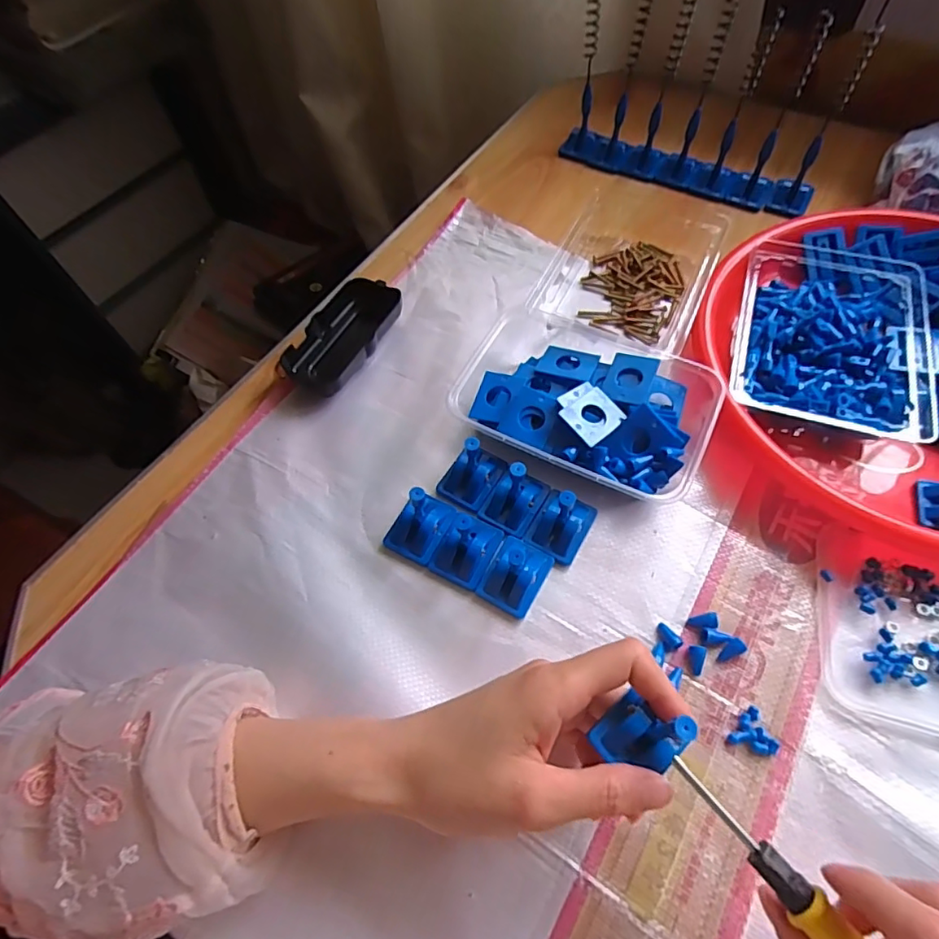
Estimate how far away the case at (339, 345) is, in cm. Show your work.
Opposite edges: (384, 282), (299, 386)
Real size ≈ 10.7 cm
Size in pixels = sqrt((384 - 299)^2 + (386 - 282)^2) = 134 px
Focal length ≈ 540 px
Depth = focal length * real size / size in pixels = 540 * 10.7 / 134 = 43.1 cm
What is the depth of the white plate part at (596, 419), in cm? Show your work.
Opposite edges: (567, 391), (609, 435)
Real size ≈ 4.1 cm
Size in pixels = sqrt((609 - 567)^2 + (435 - 391)^2) = 61 px
Depth = focal length * real size / size in pixels = 540 * 4.1 / 61 = 36.3 cm
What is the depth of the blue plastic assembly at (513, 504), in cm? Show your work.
Opposite edges: (522, 463), (488, 522)
Real size ≈ 4.4 cm
Size in pixels = sqrt((522 - 488)^2 + (522 - 463)^2) = 68 px
Depth = focal length * real size / size in pixels = 540 * 4.4 / 68 = 34.9 cm
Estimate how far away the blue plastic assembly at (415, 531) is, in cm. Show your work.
Opposite edges: (437, 498), (402, 558)
Real size ≈ 4.4 cm
Size in pixels = sqrt((437 - 402)^2 + (558 - 498)^2) = 69 px
Depth = focal length * real size / size in pixels = 540 * 4.4 / 69 = 34.4 cm
